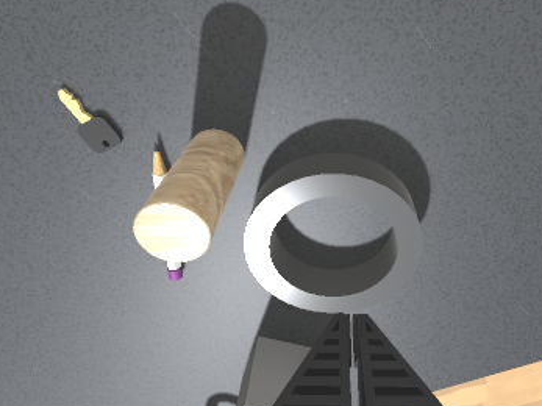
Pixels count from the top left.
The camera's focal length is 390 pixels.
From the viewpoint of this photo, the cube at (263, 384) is 11.5 inches away.
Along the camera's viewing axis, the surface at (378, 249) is 10.2 inches out.
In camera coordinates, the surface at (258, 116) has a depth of 8.6 inches.
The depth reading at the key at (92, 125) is 9.1 inches.
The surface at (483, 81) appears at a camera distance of 7.3 inches.
